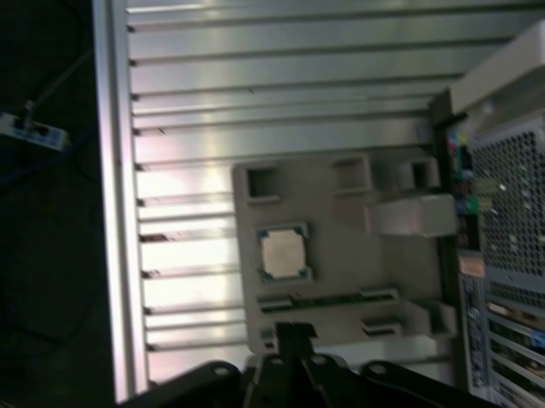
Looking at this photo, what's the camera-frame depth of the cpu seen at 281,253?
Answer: 35.1 cm.
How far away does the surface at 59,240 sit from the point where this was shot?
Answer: 116.3 cm.
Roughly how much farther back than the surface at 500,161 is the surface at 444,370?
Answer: 8.2 cm.
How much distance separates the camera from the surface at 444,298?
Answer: 37.0 cm.
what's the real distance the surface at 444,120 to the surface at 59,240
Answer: 124.5 cm.
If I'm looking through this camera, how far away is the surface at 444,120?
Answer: 34.4 cm.
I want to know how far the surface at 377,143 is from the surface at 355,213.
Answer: 8.5 cm.
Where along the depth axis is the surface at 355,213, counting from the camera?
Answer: 37.0 cm.
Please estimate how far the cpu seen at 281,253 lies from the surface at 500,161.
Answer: 21.7 cm.
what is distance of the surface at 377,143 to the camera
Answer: 38.0 cm.
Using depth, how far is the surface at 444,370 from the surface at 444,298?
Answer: 8.1 cm.
